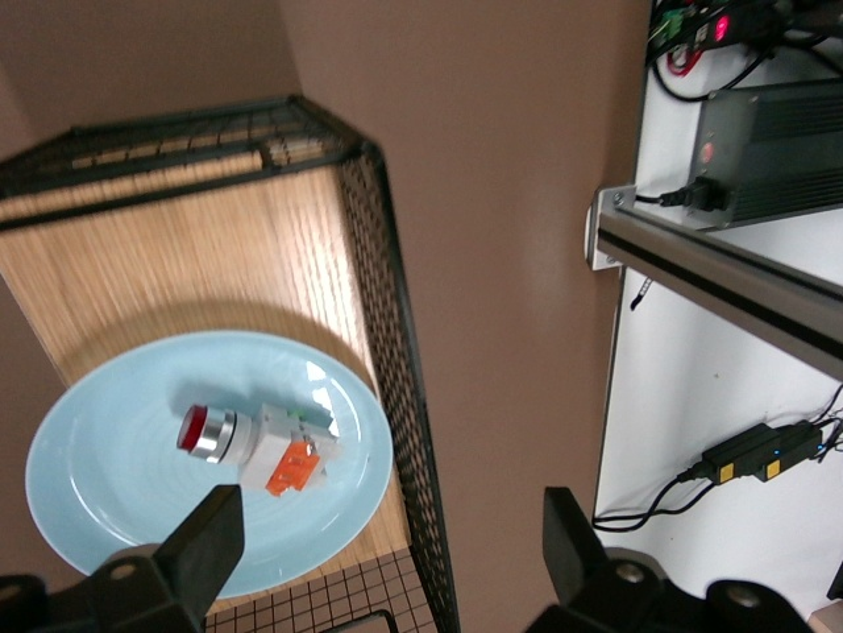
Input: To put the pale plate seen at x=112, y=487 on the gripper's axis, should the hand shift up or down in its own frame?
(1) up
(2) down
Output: (2)
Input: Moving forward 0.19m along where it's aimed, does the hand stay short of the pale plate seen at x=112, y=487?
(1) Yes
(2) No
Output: (2)
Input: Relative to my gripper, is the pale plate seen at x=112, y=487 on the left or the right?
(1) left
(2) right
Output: (1)
